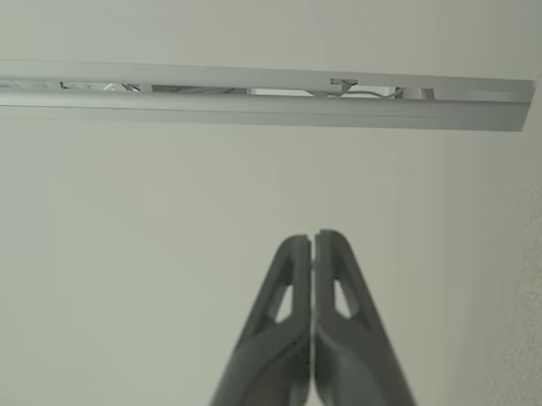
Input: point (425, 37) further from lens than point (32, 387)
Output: No.
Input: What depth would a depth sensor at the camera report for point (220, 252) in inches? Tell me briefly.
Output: Around 33.0 inches.
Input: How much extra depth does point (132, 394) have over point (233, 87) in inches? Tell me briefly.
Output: Point (132, 394) sits 14.4 inches further back.
